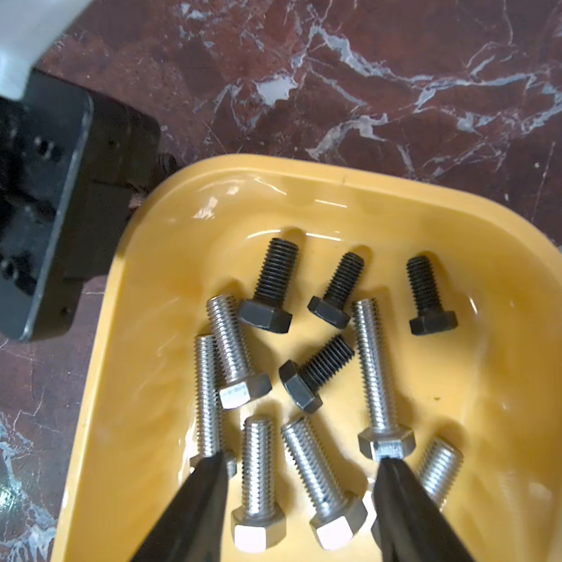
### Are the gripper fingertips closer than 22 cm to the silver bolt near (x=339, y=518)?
yes

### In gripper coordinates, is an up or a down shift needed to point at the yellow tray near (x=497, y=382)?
down

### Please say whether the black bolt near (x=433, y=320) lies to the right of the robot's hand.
yes

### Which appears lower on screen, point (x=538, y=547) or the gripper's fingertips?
point (x=538, y=547)

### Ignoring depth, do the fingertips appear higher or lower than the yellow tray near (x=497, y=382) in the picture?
lower

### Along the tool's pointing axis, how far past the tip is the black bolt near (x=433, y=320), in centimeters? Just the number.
7.3

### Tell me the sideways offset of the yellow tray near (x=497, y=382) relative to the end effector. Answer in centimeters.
right 8.3

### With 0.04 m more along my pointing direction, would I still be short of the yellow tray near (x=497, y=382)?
yes

